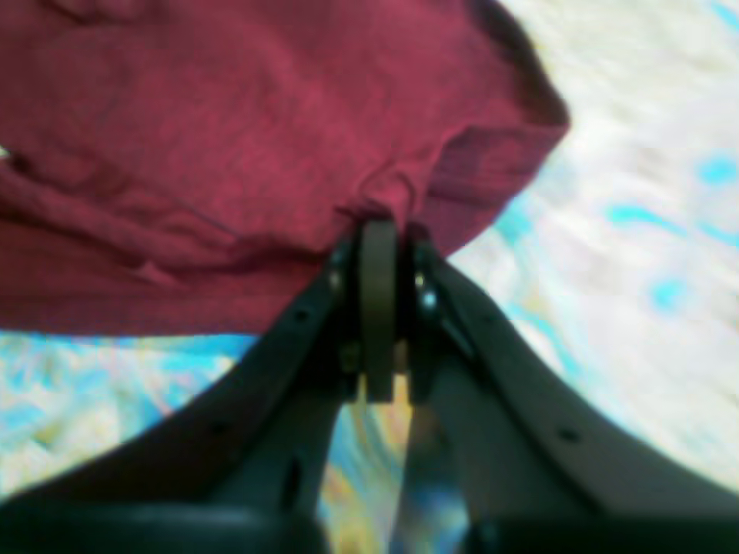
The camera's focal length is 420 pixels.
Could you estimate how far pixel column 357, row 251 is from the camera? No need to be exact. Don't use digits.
one hundred nine millimetres
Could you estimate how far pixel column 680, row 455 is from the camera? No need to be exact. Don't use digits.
one hundred twenty millimetres
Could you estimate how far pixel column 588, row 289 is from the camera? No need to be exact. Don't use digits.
one hundred forty millimetres
